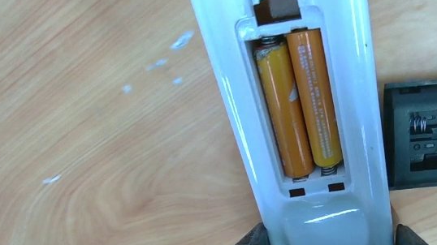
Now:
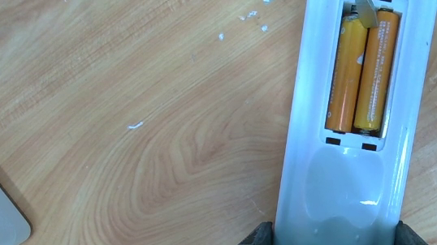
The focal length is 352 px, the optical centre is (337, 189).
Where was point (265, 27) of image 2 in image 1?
[178, 80]
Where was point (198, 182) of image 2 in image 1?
[133, 231]
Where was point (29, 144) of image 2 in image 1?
out of view
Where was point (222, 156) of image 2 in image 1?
[153, 210]
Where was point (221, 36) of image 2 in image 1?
[127, 88]
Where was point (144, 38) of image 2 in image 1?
[34, 87]
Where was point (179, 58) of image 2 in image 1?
[83, 112]
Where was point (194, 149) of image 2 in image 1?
[122, 203]
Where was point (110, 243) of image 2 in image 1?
out of view
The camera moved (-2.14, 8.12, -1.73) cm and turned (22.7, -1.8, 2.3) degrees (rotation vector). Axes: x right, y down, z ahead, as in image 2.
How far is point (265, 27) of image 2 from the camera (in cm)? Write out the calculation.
In image 1: (178, 80)
Lens distortion: small
With the camera's turn undone = (178, 80) rotated by (-22.7, 1.8, -2.3) degrees = (195, 229)
Parallax in y = 229 - 27 = 202 px
Pixels from centre = 229 - 189 = 40 px
Depth = (focal length · move down - pixels from centre · move ahead) / parallax = (352 · 8.12 - 40 · (-1.73)) / 202 = (2858.24 - (-69.2)) / 202 = 2927.44 / 202 = 14.5 cm
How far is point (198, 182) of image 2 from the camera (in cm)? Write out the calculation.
In image 1: (133, 231)
Lens distortion: small
With the camera's turn undone = (133, 231) rotated by (-22.7, 1.8, -2.3) degrees = (125, 395)
Parallax in y = 395 - 182 = 213 px
Pixels from centre = 395 - 189 = 206 px
Depth = (focal length · move down - pixels from centre · move ahead) / parallax = (352 · 8.12 - 206 · (-1.73)) / 213 = (2858.24 - (-356.38)) / 213 = 3214.62 / 213 = 15.1 cm
